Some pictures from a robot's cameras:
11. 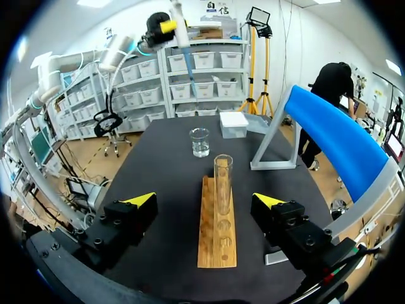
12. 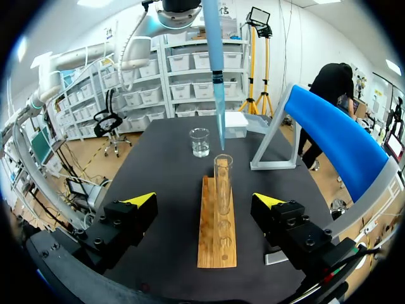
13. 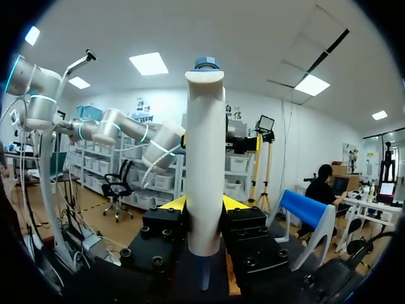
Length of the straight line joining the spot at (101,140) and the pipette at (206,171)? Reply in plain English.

My estimate is 65 cm.

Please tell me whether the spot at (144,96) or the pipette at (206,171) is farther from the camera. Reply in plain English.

Probably the spot at (144,96).

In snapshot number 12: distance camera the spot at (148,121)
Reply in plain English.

Roughly 206 cm.

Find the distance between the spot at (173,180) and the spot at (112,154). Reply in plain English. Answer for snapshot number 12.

Around 195 cm.

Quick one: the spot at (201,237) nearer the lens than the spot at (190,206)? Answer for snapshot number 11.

Yes

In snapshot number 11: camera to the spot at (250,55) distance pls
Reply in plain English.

It's about 133 cm away.

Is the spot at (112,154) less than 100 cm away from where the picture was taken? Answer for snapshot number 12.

No

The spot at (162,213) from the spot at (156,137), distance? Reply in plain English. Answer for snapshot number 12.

approx 38 cm

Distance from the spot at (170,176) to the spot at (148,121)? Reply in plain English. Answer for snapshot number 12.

roughly 193 cm

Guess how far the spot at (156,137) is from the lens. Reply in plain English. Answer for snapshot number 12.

59 cm or so.

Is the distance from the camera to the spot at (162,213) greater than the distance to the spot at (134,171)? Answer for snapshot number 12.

No

